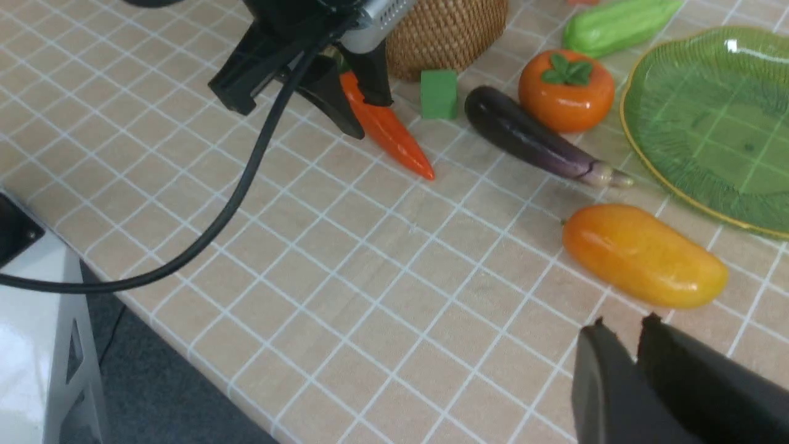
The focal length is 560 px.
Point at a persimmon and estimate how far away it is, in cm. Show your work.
Location: (565, 85)
Edges: (523, 69), (608, 112)
Size in pixels = sqrt((608 - 523)**2 + (112 - 69)**2) = 95 px
Physical size ~ 8.8 cm
Depth = focal length * physical size / size in pixels = 560 * 8.8 / 95 = 51.9 cm
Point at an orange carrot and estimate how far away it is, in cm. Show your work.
Location: (384, 128)
Edges: (374, 140), (397, 117)
Size in pixels = sqrt((397 - 374)**2 + (140 - 117)**2) = 33 px
Physical size ~ 3.1 cm
Depth = focal length * physical size / size in pixels = 560 * 3.1 / 33 = 52.6 cm
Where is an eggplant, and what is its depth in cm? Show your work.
Location: (508, 127)
Edges: (467, 98), (601, 187)
Size in pixels = sqrt((601 - 467)**2 + (187 - 98)**2) = 161 px
Physical size ~ 15.1 cm
Depth = focal length * physical size / size in pixels = 560 * 15.1 / 161 = 52.5 cm
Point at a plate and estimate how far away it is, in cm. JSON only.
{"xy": [705, 97], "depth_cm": 56.6}
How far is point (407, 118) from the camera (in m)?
0.57
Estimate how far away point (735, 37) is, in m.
0.56
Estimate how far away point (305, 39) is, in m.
0.31
